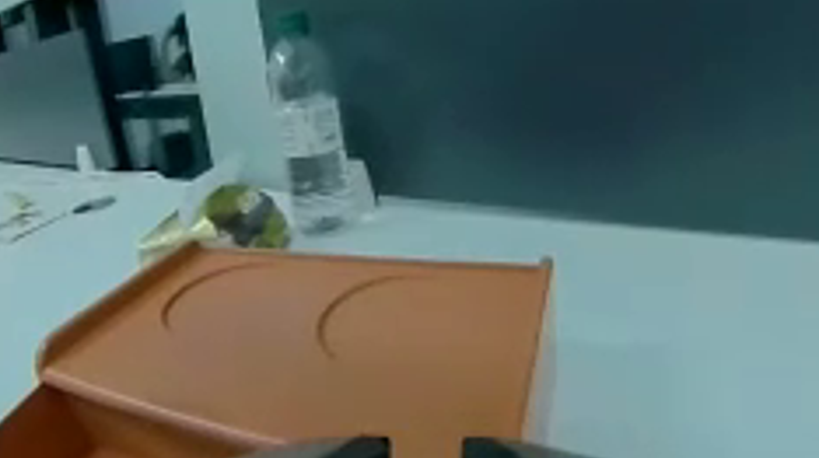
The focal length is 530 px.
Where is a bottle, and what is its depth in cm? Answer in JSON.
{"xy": [306, 96], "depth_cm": 49.3}
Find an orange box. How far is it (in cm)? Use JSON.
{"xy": [211, 358], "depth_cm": 24.4}
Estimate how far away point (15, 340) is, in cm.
39.3
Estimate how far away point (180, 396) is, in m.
0.219
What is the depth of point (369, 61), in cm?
52.5
